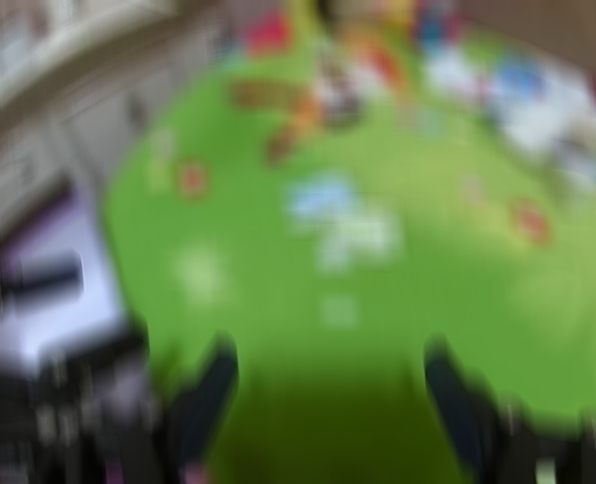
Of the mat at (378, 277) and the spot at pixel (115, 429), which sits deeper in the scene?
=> the mat at (378, 277)
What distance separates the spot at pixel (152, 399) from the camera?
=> 14.9 cm
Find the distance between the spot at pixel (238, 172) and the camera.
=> 28.0 cm
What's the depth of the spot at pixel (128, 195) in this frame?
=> 25.4 cm
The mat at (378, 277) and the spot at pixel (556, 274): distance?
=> 13.1 cm
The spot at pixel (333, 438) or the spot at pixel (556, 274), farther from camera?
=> the spot at pixel (556, 274)
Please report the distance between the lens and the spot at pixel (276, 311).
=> 18.2 cm
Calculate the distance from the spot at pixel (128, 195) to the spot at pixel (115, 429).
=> 23.4 cm
